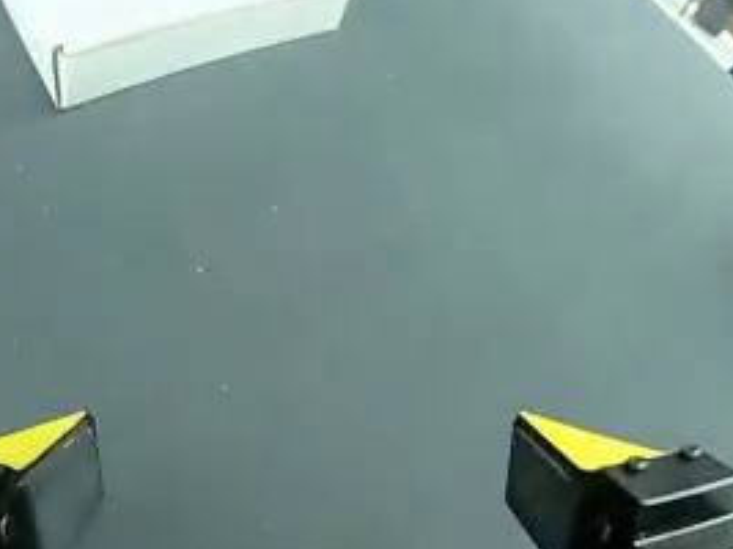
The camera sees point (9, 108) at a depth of 25.8 centimeters.
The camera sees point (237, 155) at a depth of 29.1 centimeters.
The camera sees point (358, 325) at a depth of 26.3 centimeters.
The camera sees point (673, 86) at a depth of 52.1 centimeters.
